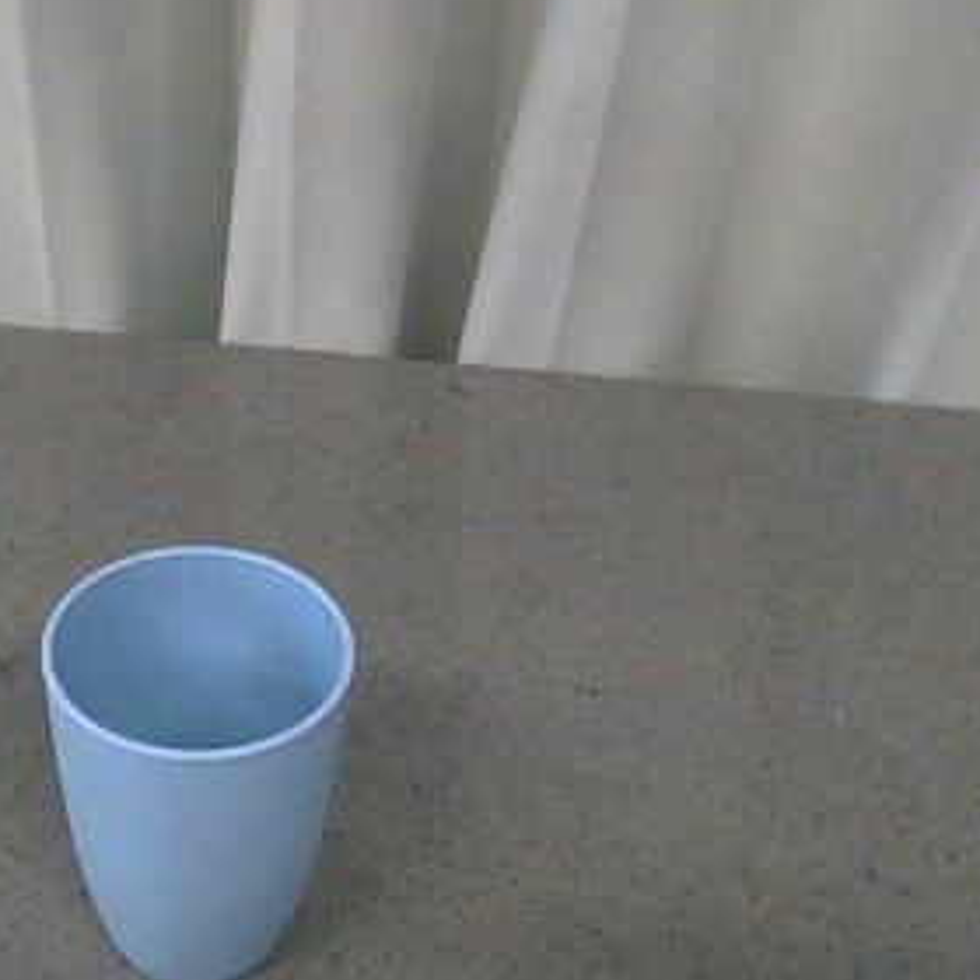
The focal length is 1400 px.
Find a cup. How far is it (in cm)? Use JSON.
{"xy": [197, 663], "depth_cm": 39.3}
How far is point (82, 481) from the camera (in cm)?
58.8
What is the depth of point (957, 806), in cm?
44.8
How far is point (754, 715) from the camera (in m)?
0.481
